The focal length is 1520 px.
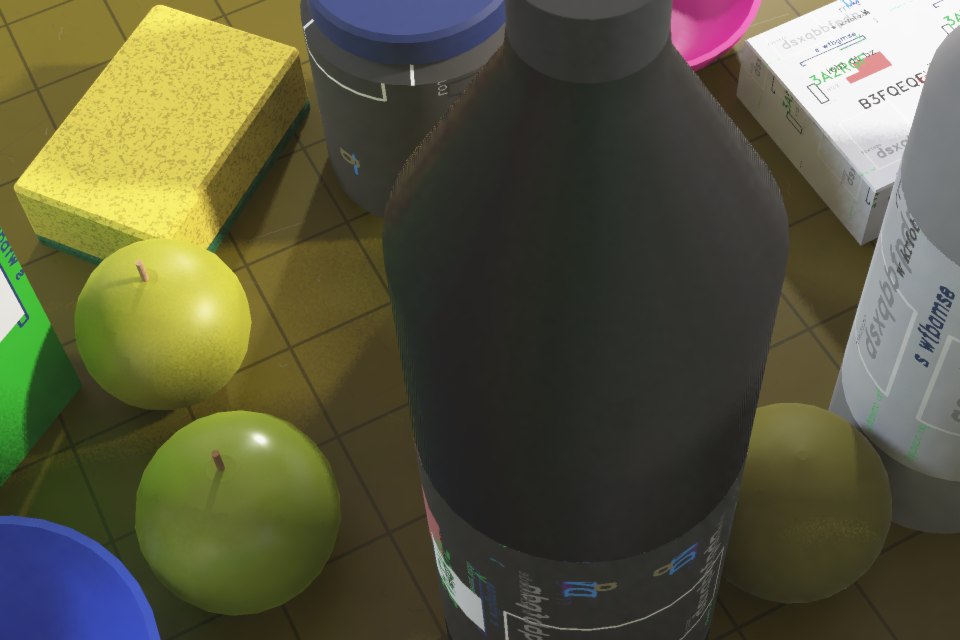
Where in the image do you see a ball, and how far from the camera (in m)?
(806,506), 0.476 m

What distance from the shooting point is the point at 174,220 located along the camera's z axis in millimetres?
581

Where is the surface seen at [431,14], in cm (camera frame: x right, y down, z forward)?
(-1.7, -10.8, 53.5)

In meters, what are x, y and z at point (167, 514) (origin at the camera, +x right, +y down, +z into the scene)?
(-0.101, 0.063, 0.490)

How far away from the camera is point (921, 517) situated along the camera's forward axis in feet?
1.74

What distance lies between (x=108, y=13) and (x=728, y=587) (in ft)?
1.27

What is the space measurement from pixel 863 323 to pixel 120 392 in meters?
0.26

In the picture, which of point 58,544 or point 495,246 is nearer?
point 495,246

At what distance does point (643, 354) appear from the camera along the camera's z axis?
300mm

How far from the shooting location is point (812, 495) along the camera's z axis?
47.6 centimetres

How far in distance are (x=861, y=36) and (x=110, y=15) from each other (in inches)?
13.19

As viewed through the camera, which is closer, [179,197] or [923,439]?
[923,439]

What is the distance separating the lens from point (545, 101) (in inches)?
10.81

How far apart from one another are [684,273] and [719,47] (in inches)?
13.98

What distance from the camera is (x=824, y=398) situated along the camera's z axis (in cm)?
56.9

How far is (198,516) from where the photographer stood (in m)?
0.49

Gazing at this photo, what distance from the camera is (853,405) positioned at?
51.5 cm

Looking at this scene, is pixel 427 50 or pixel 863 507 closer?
pixel 863 507
